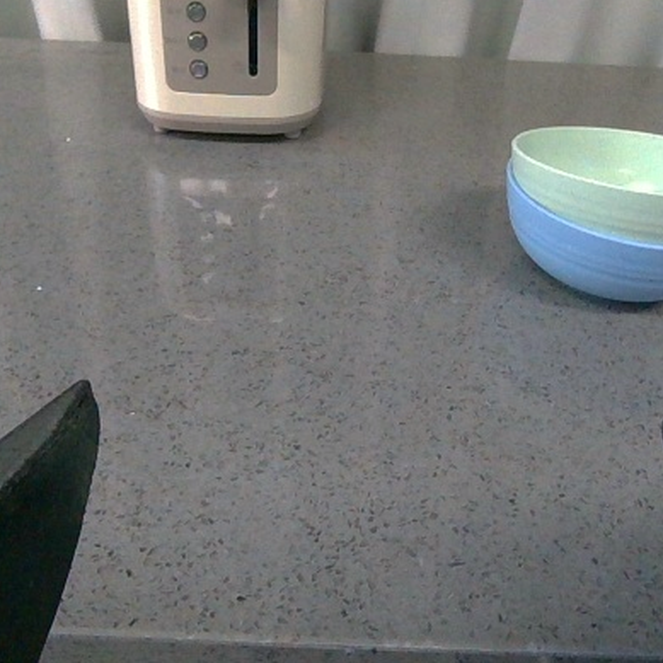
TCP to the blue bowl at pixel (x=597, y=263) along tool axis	22.3 centimeters.
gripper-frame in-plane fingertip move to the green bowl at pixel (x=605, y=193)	Right by 13.3 centimeters, down by 6.4 centimeters.
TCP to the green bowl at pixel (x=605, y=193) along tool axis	22.2 centimeters.
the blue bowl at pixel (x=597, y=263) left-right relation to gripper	Right.
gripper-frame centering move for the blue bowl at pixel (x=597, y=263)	Right by 13.8 centimeters, down by 10.4 centimeters.
